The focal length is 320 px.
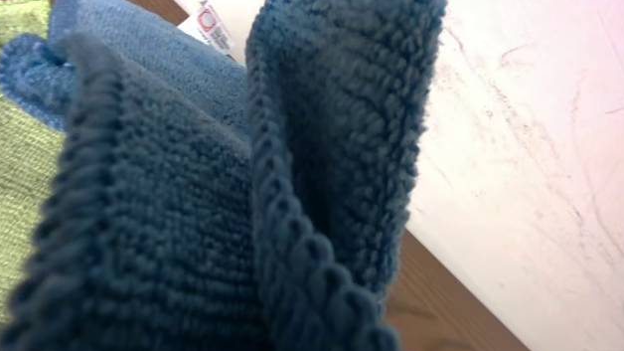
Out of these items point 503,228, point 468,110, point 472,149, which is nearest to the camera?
point 468,110

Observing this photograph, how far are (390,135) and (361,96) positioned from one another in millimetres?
11

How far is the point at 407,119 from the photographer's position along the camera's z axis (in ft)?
0.225

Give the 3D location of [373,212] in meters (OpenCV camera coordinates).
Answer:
(0.014, 0.008, 0.072)

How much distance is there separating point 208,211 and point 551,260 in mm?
425

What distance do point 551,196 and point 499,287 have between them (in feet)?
0.568

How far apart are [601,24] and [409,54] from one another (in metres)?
0.227

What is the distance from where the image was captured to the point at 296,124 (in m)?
0.084

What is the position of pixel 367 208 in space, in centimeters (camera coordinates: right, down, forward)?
(1.2, 0.7, 7.2)

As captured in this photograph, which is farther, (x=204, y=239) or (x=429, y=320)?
(x=429, y=320)

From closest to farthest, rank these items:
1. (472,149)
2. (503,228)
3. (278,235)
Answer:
(278,235) → (472,149) → (503,228)

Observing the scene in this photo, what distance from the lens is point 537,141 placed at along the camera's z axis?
0.273 metres

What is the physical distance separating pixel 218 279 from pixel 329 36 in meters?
0.060

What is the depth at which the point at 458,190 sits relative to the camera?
332mm

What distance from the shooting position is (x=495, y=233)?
358mm

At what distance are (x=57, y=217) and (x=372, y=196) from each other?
58mm

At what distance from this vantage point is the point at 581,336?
0.443 metres

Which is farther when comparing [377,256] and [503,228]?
[503,228]

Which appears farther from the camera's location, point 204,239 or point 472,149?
point 472,149

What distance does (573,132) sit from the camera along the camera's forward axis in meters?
0.258

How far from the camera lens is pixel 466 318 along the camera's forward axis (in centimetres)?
40.1

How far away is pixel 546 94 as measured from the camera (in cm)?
24.5

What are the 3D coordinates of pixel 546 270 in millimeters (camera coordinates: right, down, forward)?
(277, 113, 376)
